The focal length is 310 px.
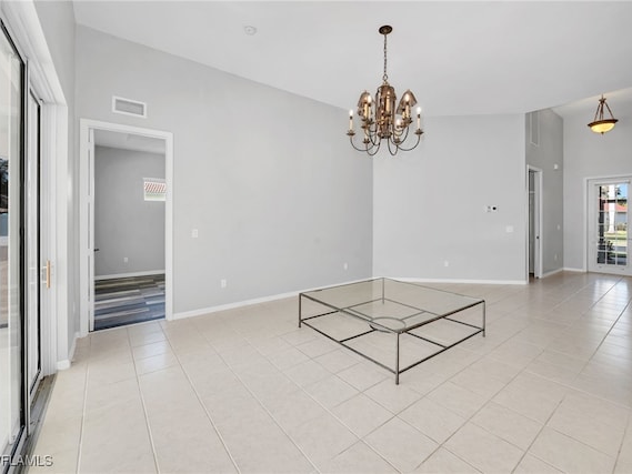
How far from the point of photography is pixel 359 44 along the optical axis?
3454 mm

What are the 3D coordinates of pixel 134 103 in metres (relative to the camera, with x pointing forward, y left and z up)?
(3.59, 2.02, 1.50)

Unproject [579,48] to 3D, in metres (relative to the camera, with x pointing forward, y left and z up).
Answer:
(3.36, -2.99, 2.14)

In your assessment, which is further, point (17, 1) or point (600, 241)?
point (600, 241)

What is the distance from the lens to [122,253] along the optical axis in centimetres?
692

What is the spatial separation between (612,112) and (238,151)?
26.3ft

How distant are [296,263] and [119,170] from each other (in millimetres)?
4622

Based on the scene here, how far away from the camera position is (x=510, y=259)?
18.7ft

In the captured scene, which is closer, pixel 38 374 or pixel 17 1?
pixel 17 1

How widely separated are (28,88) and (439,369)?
342 cm

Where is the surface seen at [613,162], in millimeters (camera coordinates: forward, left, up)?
(6534, -6609, 1647)

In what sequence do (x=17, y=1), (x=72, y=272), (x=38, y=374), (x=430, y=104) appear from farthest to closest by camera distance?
(x=430, y=104)
(x=72, y=272)
(x=38, y=374)
(x=17, y=1)

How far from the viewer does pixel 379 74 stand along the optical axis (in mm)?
4168

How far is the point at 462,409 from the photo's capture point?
1964 mm

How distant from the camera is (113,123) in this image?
3.47 meters

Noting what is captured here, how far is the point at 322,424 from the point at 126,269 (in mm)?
6592

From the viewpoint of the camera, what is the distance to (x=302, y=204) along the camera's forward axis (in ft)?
16.5

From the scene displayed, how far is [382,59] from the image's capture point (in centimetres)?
377

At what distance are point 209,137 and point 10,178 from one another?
8.13 ft

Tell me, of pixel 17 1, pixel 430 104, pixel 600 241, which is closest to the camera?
pixel 17 1

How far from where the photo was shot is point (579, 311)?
13.1 feet

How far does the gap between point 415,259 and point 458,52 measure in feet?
12.0

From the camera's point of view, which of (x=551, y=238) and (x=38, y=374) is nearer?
(x=38, y=374)
